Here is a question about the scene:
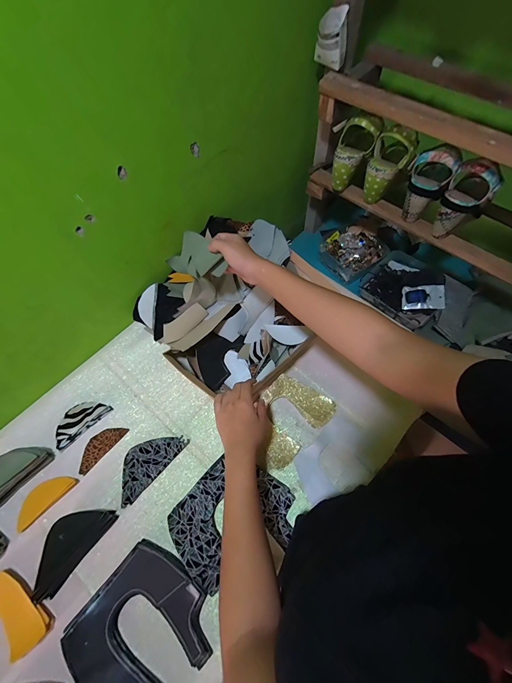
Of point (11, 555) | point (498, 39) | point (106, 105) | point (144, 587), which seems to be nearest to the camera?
point (106, 105)

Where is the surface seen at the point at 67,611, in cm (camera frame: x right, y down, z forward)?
(-30.7, 43.8, 48.0)

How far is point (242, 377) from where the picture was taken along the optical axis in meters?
0.615

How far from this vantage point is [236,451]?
0.435 m

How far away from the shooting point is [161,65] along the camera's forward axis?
0.432 meters

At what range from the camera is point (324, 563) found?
0.398 metres

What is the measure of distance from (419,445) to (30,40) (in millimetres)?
795

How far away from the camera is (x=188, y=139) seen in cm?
52.8

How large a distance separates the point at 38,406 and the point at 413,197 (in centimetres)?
90.0

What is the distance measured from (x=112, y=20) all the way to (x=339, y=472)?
2.450 ft

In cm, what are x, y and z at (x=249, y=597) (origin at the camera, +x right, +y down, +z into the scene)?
(-0.7, 26.5, 30.7)

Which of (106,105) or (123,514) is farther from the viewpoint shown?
(123,514)

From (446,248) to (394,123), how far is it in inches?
10.83

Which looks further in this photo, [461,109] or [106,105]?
[461,109]

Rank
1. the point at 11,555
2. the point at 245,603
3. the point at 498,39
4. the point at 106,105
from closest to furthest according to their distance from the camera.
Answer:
the point at 245,603, the point at 106,105, the point at 11,555, the point at 498,39

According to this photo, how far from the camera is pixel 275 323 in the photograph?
662 mm

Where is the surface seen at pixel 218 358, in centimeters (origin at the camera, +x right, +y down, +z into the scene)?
(-7.9, 3.6, 62.7)

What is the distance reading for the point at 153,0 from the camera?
1.242ft

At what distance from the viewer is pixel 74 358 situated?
659mm

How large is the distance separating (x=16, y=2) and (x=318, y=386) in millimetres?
669

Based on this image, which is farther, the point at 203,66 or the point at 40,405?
the point at 40,405

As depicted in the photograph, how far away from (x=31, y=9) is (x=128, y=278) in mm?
376

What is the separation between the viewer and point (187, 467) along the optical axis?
0.569m
